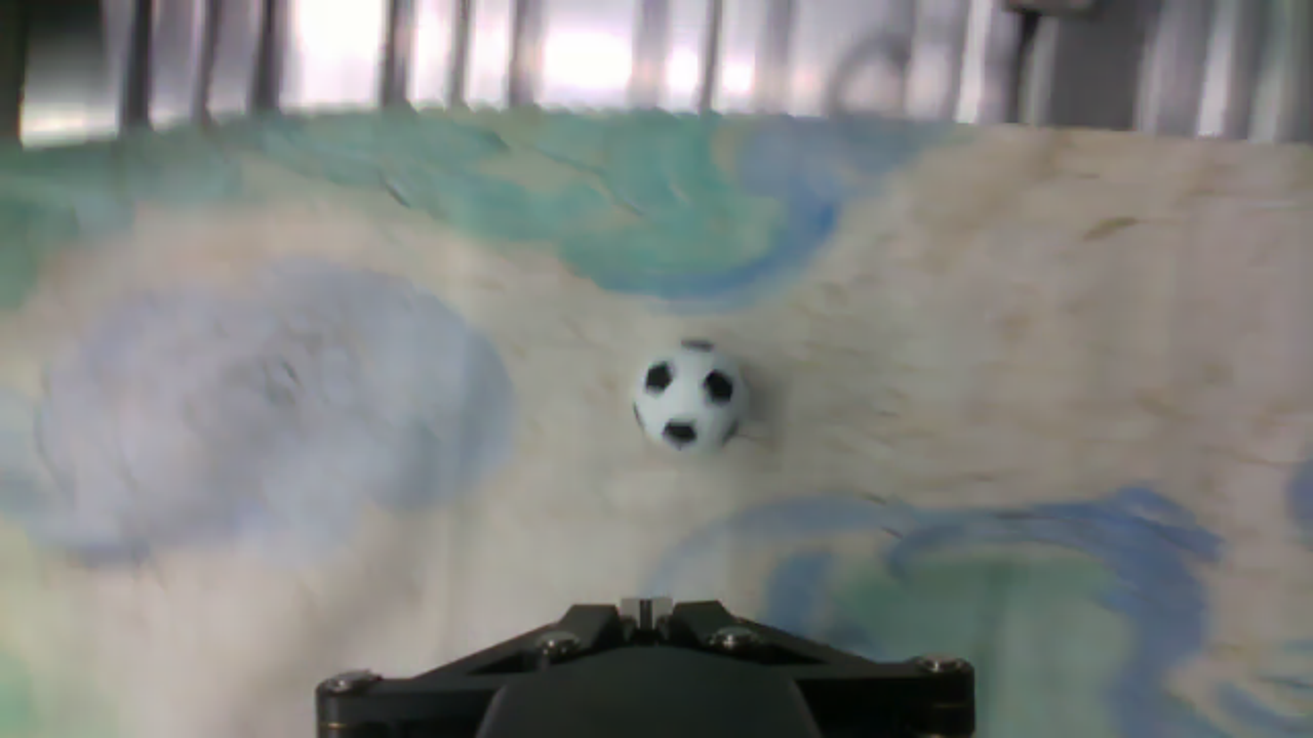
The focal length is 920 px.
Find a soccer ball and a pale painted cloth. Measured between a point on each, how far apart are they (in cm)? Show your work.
Soccer ball: at (690, 388), depth ≈ 29.2 cm
Pale painted cloth: at (339, 308), depth ≈ 30.5 cm
Offset across the image ≈ 11.8 cm
Depth offset = 30.5 − 29.2 = 1.3 cm
Distance = √(offset across the image² + depth offset²) = √(11.8² + 1.3²) = 11.9 cm
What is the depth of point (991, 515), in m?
0.309
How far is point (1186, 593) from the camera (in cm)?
31.0
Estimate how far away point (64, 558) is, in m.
0.314
